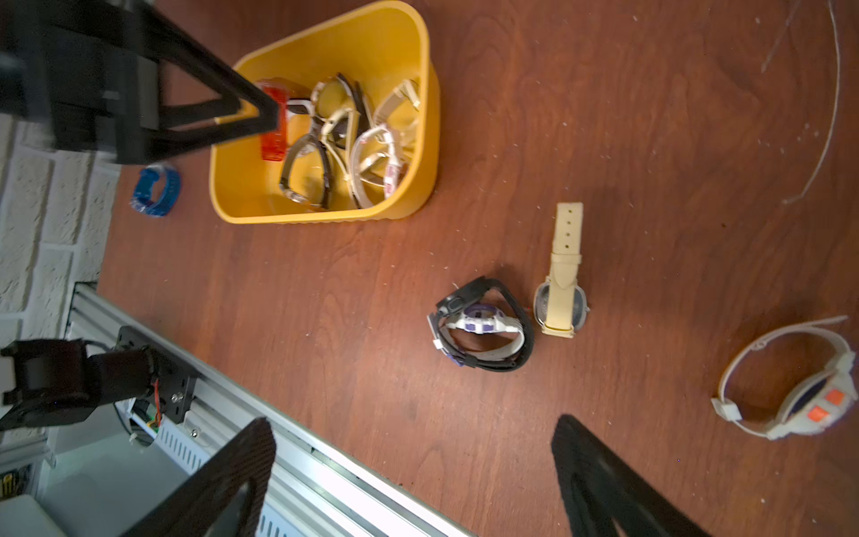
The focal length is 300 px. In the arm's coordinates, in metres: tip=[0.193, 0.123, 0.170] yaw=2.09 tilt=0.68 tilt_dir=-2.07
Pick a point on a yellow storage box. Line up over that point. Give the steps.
Yellow storage box: pixel (371, 45)
Going straight down, the gripper lands at: (493, 357)
Gap right in the image ≈ -0.101 m
Gap up in the image ≈ 0.256 m
Image right, in the arm's axes = (cos(yaw), sin(yaw)) = (cos(2.09), sin(2.09)) = (-0.496, 0.868)
Image up, in the arm's axes = (-sin(yaw), cos(yaw)) = (-0.868, -0.496)
Move = gap right × image right + gap up × image up = -0.101 × (-0.496, 0.868) + 0.256 × (-0.868, -0.496) = (-0.172, -0.215) m
Target = tip + move = (0.193, 0.123) + (-0.172, -0.215) = (0.021, -0.092) m
Length of the move = √((-0.172)² + (-0.215)²) = 0.275 m
Lined up already (within 0.02 m)? 0.275 ≥ 0.02, so no
